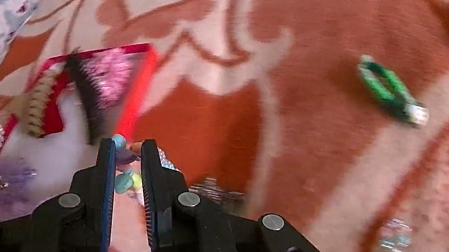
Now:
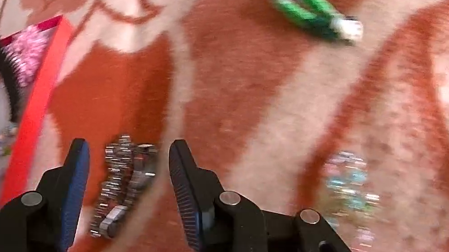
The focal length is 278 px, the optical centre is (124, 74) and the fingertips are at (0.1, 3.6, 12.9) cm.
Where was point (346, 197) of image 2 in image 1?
out of view
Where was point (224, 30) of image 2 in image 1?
[312, 92]
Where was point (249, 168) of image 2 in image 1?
[325, 223]
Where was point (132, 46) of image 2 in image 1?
[220, 88]
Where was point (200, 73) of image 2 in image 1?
[288, 130]
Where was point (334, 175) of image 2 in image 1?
[387, 237]
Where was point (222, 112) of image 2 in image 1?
[307, 172]
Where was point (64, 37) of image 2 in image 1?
[149, 65]
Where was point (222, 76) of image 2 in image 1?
[308, 138]
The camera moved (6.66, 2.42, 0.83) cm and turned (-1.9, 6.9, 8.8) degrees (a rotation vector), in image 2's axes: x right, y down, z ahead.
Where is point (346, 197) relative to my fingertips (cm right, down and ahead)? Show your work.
In image 1: out of view, so can't triangulate
Depth ≈ 10.3 cm
Right of the camera ≈ 12.0 cm
Down from the camera ≈ 6.7 cm
From the fingertips = (right, down, depth) - fingertips = (12.0, 6.7, 10.3) - (0.1, 3.6, 12.9) = (11.9, 3.1, -2.6) cm
Would closing now pinch that exact spot? no
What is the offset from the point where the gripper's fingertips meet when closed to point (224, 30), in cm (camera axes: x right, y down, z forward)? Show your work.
In image 1: (312, 92)
Lens distortion: too large to triangulate
Depth ≈ 24.5 cm
Right of the camera ≈ 9.2 cm
Down from the camera ≈ -4.1 cm
From the fingertips = (right, down, depth) - fingertips = (9.2, -4.1, 24.5) - (0.1, 3.6, 12.9) = (9.1, -7.7, 11.6) cm
Would closing now pinch that exact spot? no
